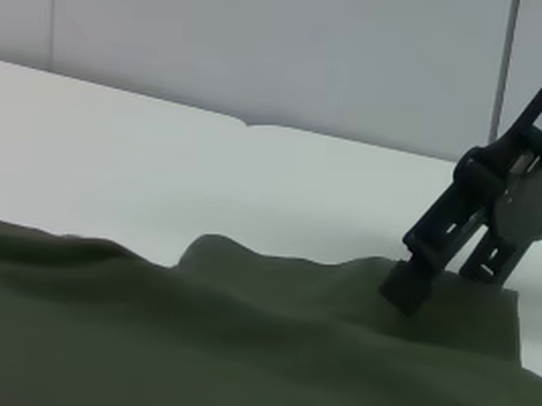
Depth of point <520, 23> from the viewer? No need to be exact.
Roughly 86 cm.

Point <449, 314> vs point <326, 241>: is the first one farther from the camera? Yes or no?
no

depth from camera for point <379, 372>
No need to be exact.
Depth: 52 cm.

In this picture, how far from the camera is point <168, 182>? No need to be exact.
The depth is 78 cm.

what is distance of point <172, 116> to the camera
No need to be exact.
The camera is 95 cm from point <172, 116>.

